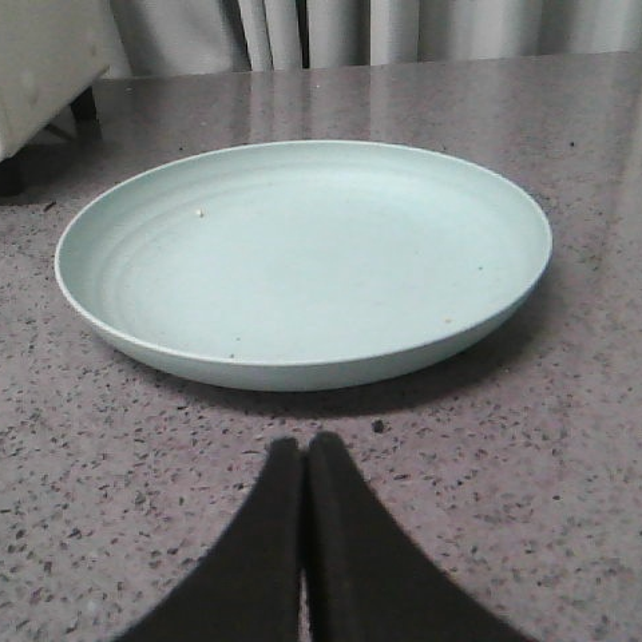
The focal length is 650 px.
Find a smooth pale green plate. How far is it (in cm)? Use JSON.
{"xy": [304, 264], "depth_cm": 29.6}
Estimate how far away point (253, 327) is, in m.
0.256
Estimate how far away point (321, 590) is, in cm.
8.1
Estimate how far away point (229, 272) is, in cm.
29.1
